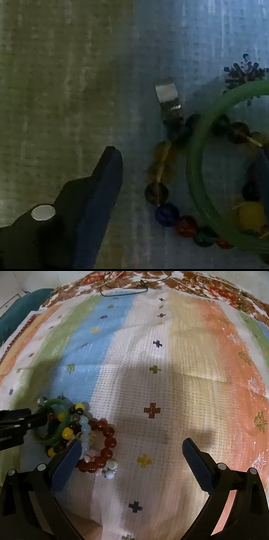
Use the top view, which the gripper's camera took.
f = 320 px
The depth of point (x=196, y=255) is 12.8 centimetres.
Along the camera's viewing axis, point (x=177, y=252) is 12.8 centimetres out.
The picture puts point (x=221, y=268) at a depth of 12.8 centimetres.
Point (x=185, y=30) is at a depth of 13.4 centimetres.
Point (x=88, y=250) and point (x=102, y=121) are 6.4 centimetres apart.
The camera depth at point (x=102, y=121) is 13.3 centimetres.
